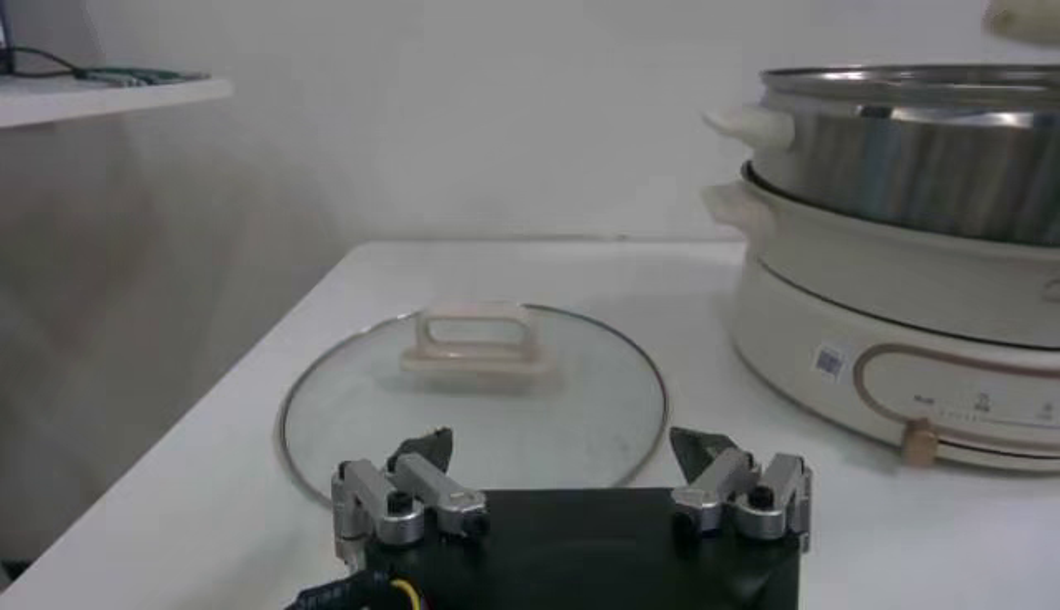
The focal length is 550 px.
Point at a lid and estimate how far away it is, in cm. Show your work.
Position in the image: (524, 375)
Edges: (280, 410), (662, 388)
Span in the image = √((662 − 280)² + (410 − 388)²) = 383 px
Actual span ≈ 28.4 cm
Distance from the camera = focal length × actual span / span in the image = 550 × 28.4 / 383 = 40.8 cm
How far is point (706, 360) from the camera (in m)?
0.455
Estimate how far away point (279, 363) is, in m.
0.461
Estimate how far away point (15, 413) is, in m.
0.904
